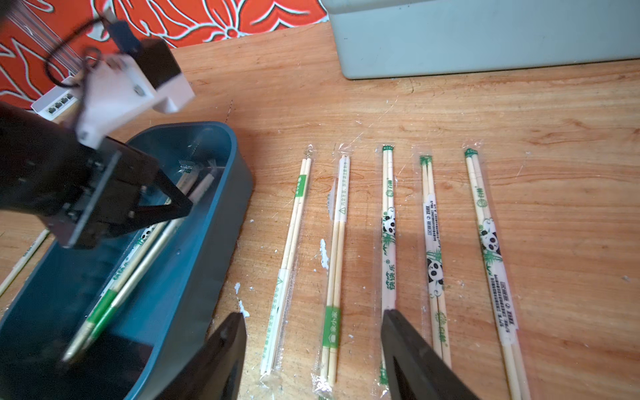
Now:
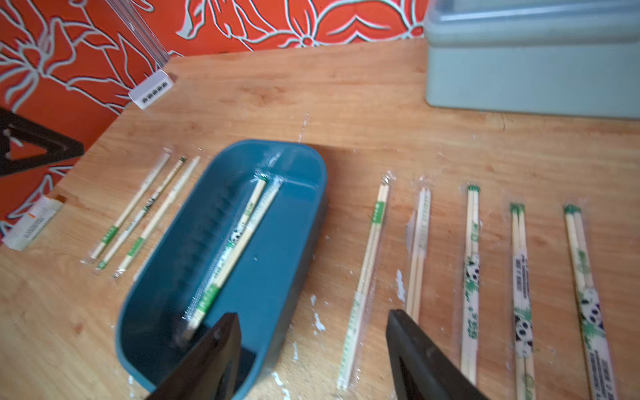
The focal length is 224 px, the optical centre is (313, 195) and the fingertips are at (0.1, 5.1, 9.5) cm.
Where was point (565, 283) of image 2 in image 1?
[468, 220]
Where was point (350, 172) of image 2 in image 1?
[274, 152]
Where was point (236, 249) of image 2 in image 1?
[144, 245]
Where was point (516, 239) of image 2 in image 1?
[425, 188]
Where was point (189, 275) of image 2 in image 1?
[99, 285]
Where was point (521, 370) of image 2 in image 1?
[434, 309]
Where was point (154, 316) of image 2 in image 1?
[48, 340]
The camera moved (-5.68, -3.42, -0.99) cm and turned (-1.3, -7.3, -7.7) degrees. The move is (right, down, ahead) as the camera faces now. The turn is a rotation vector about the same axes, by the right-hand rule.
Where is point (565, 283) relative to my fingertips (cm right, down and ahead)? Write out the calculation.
Same point in image 1: (468, 220)
Lens distortion: small
Without the rotation = (468, 220) rotated by (1.3, 7.3, 7.7) degrees = (509, 242)
Disparity in x = 509 - 565 = -56 px
Pixels from centre = 509 - 313 = 196 px
Depth = (focal length × move right - pixels from centre × move ahead) / disparity = (224 × (-5.68) - 196 × (-0.99)) / (-56) = (-1272.32 - (-194.04)) / (-56) = -1078.28 / (-56) = 19.3 cm
Right of the camera ≈ 21.8 cm
Down from the camera ≈ 7.2 cm
From the fingertips = (right, down, depth) - fingertips = (21.8, 7.2, 19.3) - (0.1, 5.1, 9.5) = (21.7, 2.1, 9.8) cm
Between the fingers? no
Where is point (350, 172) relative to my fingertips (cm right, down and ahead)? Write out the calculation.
Same point in image 1: (274, 152)
Lens distortion: small
Without the rotation = (274, 152) rotated by (1.3, 7.3, 7.7) degrees = (309, 144)
Disparity in x = 309 - 350 = -41 px
Pixels from centre = 309 - 313 = -4 px
Depth = (focal length × move right - pixels from centre × move ahead) / disparity = (224 × (-5.68) - (-4) × (-0.99)) / (-41) = (-1272.32 - 3.96) / (-41) = -1276.28 / (-41) = 31.1 cm
Right of the camera ≈ 5.1 cm
Down from the camera ≈ -2.9 cm
From the fingertips = (right, down, depth) - fingertips = (5.1, -2.9, 31.1) - (0.1, 5.1, 9.5) = (5.0, -8.0, 21.6) cm
Between the fingers? no
